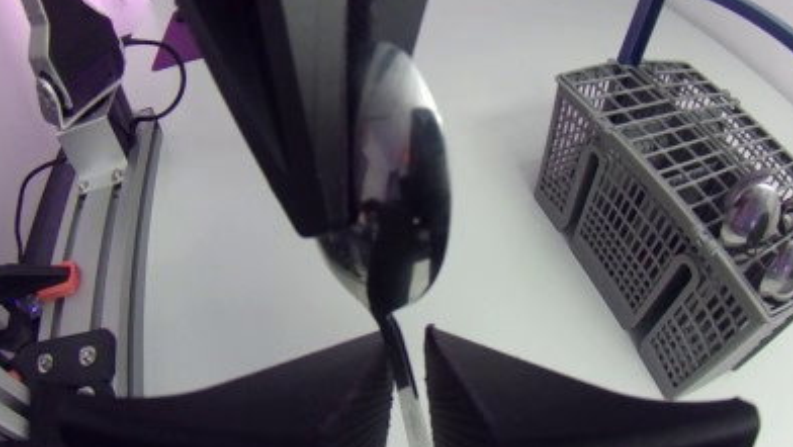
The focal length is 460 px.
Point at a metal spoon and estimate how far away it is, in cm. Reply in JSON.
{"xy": [383, 253], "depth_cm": 7.2}
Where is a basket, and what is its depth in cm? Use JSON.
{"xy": [658, 142], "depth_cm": 26.6}
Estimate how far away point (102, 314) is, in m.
0.27
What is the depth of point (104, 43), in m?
0.31
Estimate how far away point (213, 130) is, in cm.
46.1
